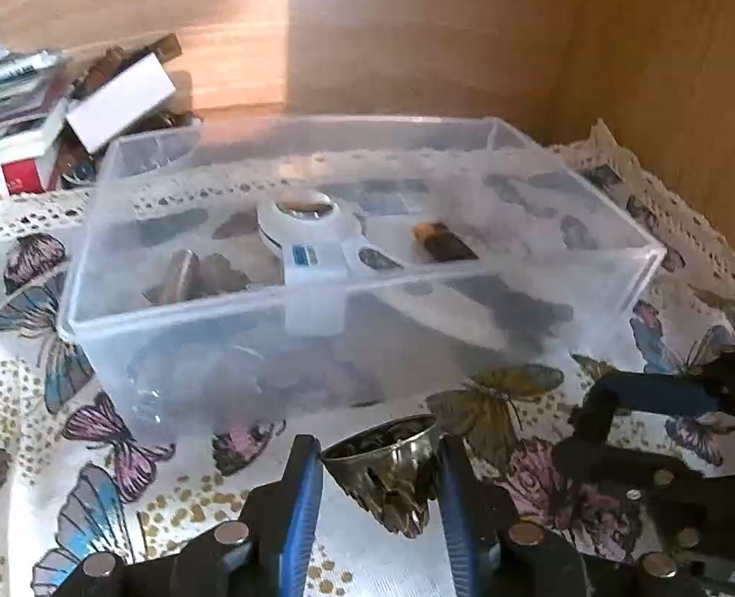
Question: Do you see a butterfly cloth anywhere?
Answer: yes

